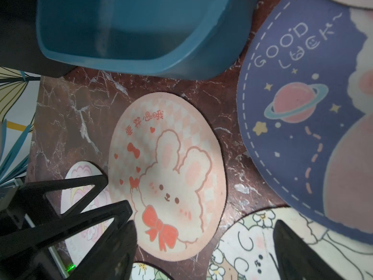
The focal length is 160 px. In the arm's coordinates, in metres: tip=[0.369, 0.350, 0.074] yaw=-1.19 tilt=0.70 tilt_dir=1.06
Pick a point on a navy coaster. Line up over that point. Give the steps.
Navy coaster: pixel (314, 119)
Going straight down, the gripper lands at: (233, 200)
Gap right in the picture ≈ 0.061 m
Gap up in the picture ≈ 0.064 m
Picture right, in the arm's axes = (cos(yaw), sin(yaw)) = (cos(-1.19), sin(-1.19)) = (0.372, -0.928)
Picture up, in the arm's axes = (-sin(yaw), cos(yaw)) = (0.928, 0.372)
Move = gap right · picture right + gap up · picture up = 0.061 · (0.372, -0.928) + 0.064 · (0.928, 0.372) = (0.082, -0.033) m
Goal = tip + move = (0.369, 0.350) + (0.082, -0.033) = (0.451, 0.317) m
Length of the move = √(0.082² + (-0.033)²) = 0.088 m
Lined up already (within 0.02 m)? 0.088 ≥ 0.02, so no
